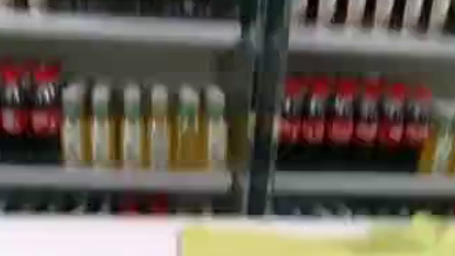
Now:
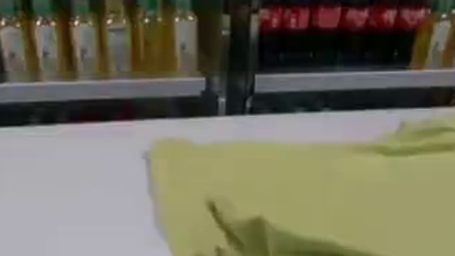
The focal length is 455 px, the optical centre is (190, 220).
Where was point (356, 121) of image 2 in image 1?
[346, 229]
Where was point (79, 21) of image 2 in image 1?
[128, 124]
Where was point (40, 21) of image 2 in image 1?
[97, 123]
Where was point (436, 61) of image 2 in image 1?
[440, 172]
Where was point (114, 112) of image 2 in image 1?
[151, 198]
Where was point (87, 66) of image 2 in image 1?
[131, 162]
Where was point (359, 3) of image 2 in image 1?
[368, 120]
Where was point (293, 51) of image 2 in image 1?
[310, 157]
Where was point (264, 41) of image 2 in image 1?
[284, 149]
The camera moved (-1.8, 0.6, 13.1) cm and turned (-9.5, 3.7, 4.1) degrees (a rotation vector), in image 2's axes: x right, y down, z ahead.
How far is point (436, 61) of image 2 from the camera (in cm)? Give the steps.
Match in image 1: (440, 172)
Lens distortion: small
With the camera's turn undone = (440, 172) rotated by (9.5, -3.7, -4.1) degrees = (404, 80)
Shift in x = 404 - 436 = -32 px
Pixels from centre = 404 - 190 = 214 px
Depth = (focal length * move right - pixels from centre * move ahead) / shift = (455 * (-1.8) - 214 * 13.1) / (-32) = (-819 - 2803.4) / (-32) = -3622.4 / (-32) = 113.2 cm
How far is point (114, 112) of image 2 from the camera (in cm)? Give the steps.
Match in image 1: (151, 198)
Lens distortion: small
With the camera's turn undone = (151, 198) rotated by (9.5, -3.7, -4.1) degrees = (116, 125)
Shift in y = 125 - 112 = 13 px
Pixels from centre = 125 - 220 = -95 px
Depth = (focal length * move down - pixels from centre * move ahead) / shift = (455 * 0.6 - (-95) * 13.1) / 13 = (273 - (-1244.5)) / 13 = 1517.5 / 13 = 116.7 cm
